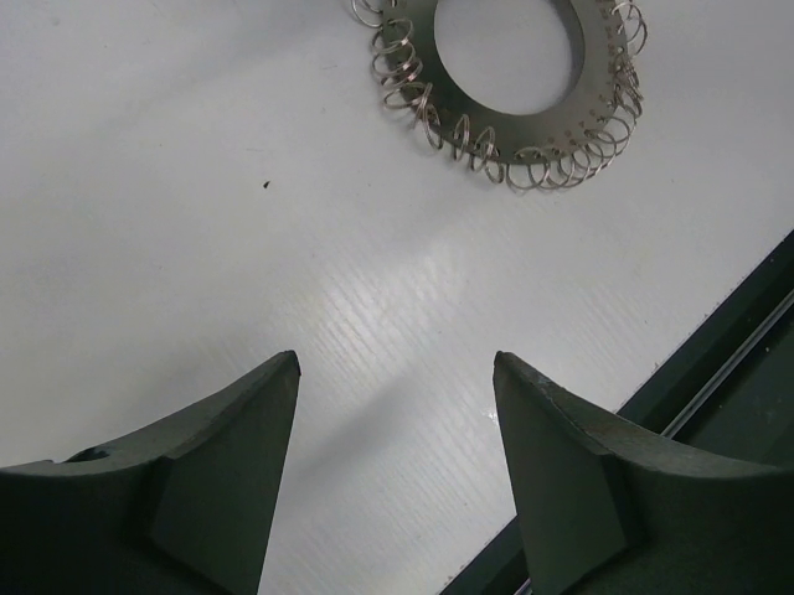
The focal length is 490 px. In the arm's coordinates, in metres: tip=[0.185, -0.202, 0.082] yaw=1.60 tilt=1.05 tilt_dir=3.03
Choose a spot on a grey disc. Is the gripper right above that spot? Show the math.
Grey disc: pixel (593, 21)
Where the gripper would land: (359, 367)
Offset right in the image ≈ 0.133 m
Offset up in the image ≈ 0.198 m
Image right, in the arm's axes = (cos(yaw), sin(yaw)) = (cos(1.60), sin(1.60)) = (-0.029, 1.000)
Image up, in the arm's axes = (-sin(yaw), cos(yaw)) = (-1.000, -0.029)
Move = offset right × image right + offset up × image up = 0.133 × (-0.029, 1.000) + 0.198 × (-1.000, -0.029) = (-0.202, 0.127) m
New position = tip + move = (0.185, -0.202) + (-0.202, 0.127) = (-0.017, -0.075) m
Length of the move = √((-0.202)² + 0.127²) = 0.239 m
Lined up (within 0.02 m)? 0.239 ≥ 0.02, so no
